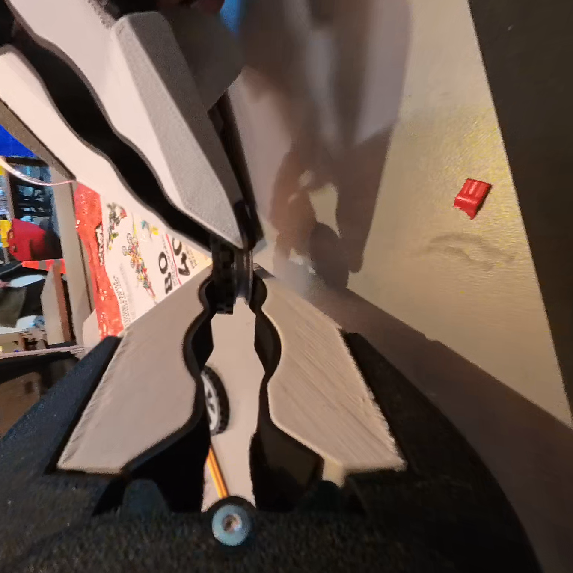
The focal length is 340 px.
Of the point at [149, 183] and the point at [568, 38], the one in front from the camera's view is the point at [568, 38].
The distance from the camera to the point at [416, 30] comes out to twelve centimetres.
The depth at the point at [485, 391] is eleven centimetres.
